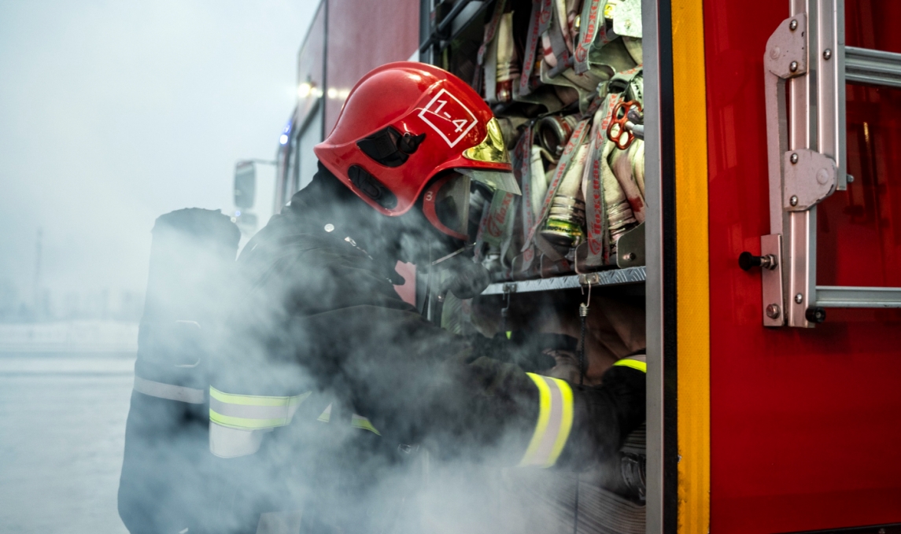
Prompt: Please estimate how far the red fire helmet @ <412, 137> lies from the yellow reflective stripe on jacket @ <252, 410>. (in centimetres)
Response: about 54.0 cm

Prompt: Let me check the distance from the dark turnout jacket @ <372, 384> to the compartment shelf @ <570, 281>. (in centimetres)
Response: about 47.7 cm

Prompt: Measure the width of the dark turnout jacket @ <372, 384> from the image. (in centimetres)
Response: about 57.1 cm

